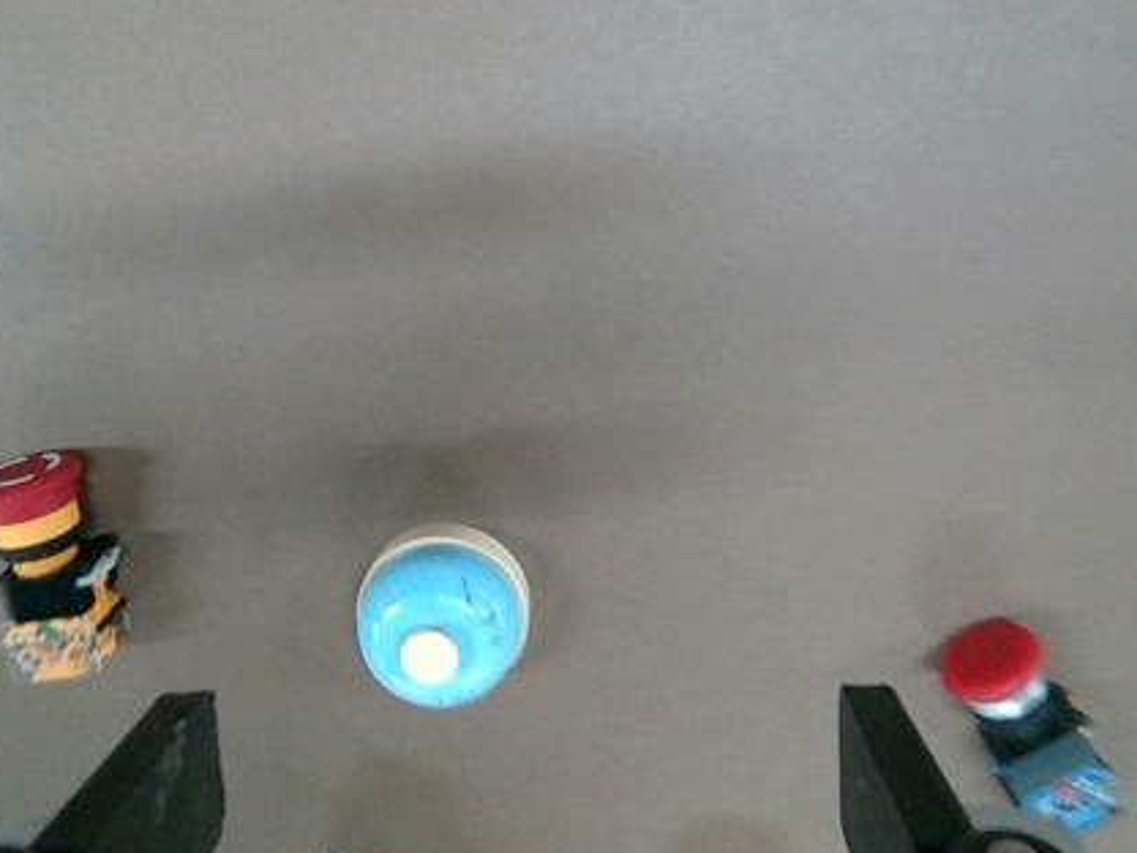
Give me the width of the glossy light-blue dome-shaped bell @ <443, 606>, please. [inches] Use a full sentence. To grasp the glossy light-blue dome-shaped bell @ <443, 606>, the gripper must open about 2.4 in.
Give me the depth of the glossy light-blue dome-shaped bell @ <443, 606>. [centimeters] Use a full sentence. The camera is separated from the glossy light-blue dome-shaped bell @ <443, 606> by 36.5 cm.
